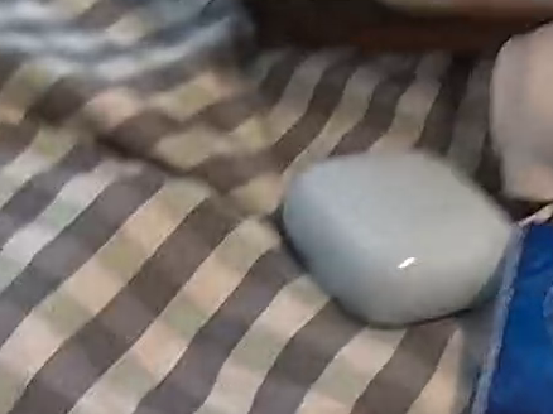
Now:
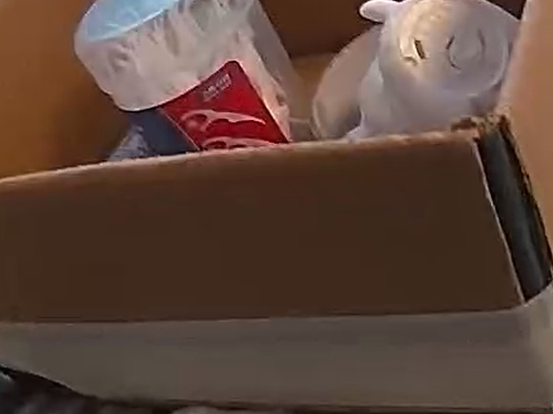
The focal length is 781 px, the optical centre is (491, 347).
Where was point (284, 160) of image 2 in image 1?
out of view
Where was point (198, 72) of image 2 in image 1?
out of view
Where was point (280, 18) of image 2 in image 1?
out of view
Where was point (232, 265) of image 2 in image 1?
out of view
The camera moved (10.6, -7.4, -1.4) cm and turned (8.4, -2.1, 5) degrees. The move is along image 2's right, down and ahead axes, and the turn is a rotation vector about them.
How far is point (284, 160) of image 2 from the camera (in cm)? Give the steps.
Same point in image 1: out of view, so can't triangulate
Depth by eye ≈ 12.2 cm
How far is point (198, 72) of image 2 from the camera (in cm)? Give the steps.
Same point in image 1: out of view, so can't triangulate
Depth by eye ≈ 22.4 cm
